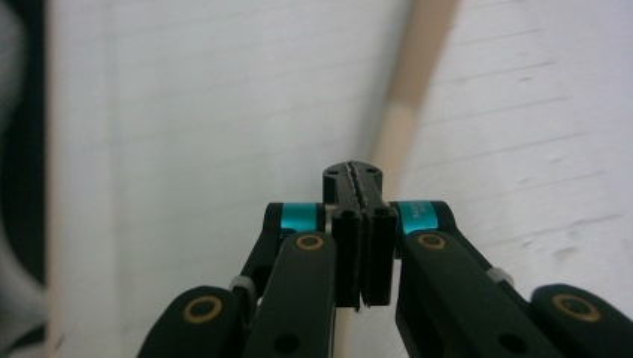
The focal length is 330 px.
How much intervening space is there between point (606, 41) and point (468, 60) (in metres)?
0.073

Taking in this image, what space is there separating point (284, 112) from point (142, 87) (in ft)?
0.226

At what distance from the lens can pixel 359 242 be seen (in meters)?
0.075

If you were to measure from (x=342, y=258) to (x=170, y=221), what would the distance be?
0.091m

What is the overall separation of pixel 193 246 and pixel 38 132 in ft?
0.302

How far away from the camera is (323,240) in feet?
0.231

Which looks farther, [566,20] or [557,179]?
[566,20]

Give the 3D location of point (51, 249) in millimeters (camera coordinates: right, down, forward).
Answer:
(-110, 30, 134)

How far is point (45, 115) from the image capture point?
14.9 cm

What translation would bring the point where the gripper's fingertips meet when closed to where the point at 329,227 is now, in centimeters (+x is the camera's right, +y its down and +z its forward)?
(-0.6, 0.6, -3.2)

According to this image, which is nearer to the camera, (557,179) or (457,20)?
(557,179)

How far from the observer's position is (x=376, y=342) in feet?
0.411

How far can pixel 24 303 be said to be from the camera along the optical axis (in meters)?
0.128

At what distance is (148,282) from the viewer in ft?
0.428

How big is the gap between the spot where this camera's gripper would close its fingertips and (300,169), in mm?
37

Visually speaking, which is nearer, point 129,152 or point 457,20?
point 129,152

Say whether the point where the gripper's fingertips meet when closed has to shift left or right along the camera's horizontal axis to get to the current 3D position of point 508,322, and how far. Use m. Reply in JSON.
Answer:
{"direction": "right", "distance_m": 0.020}

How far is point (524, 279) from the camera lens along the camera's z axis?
5.20 inches

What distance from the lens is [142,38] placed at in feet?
0.526

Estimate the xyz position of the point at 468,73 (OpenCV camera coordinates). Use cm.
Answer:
(7.4, -5.1, 15.7)

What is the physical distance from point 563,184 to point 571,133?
0.085 feet

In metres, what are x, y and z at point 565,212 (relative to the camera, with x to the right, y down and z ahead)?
(0.108, 0.015, 0.140)

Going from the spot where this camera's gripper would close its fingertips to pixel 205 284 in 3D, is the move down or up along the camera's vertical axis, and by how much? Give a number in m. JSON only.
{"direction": "down", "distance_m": 0.036}

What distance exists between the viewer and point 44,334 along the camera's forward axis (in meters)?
0.125

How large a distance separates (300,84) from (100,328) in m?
0.132
